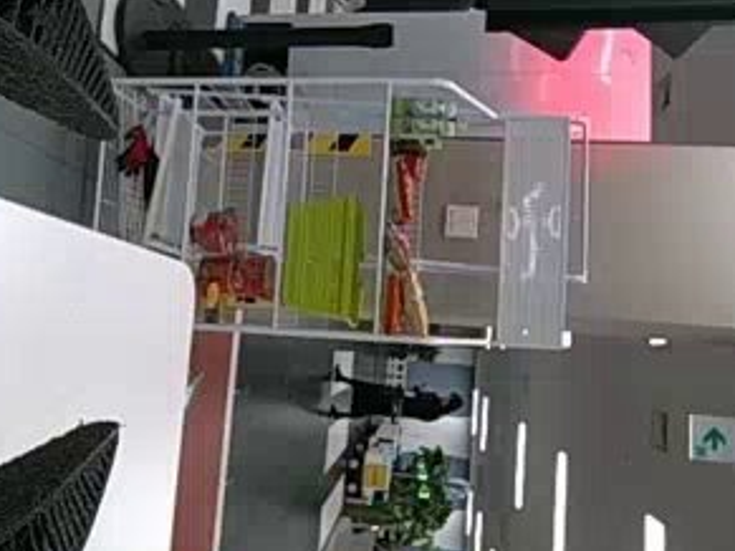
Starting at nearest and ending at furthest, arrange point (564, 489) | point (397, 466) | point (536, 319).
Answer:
point (536, 319) → point (564, 489) → point (397, 466)

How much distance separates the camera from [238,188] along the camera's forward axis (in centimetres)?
217.9

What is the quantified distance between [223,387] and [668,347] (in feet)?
9.760

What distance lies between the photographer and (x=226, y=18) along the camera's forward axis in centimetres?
237.7

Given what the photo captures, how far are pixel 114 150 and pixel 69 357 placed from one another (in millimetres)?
1474

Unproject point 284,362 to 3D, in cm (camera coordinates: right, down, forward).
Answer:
(-67.1, 69.5, 432.3)

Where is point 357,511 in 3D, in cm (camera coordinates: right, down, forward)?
(-17.3, 370.2, 850.4)

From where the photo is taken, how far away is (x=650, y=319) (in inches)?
80.04

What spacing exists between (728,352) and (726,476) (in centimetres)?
66.8

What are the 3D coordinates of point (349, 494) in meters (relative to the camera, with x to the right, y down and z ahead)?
(-0.295, 3.459, 8.593)

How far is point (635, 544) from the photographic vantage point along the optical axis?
4.140 metres

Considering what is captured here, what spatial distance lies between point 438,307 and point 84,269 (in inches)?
72.47

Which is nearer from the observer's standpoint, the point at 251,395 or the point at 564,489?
the point at 251,395

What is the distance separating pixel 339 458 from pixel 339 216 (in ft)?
21.674

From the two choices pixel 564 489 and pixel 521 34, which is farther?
pixel 564 489

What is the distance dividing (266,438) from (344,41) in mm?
3002

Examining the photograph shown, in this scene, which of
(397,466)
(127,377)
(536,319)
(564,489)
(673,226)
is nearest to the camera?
(127,377)

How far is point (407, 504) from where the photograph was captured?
8.824 meters

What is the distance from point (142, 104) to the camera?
67.80 inches

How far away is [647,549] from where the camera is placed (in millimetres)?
3843

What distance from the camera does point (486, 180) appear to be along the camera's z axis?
2176 millimetres

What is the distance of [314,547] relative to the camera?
19.740 ft

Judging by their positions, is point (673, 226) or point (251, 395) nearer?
point (673, 226)
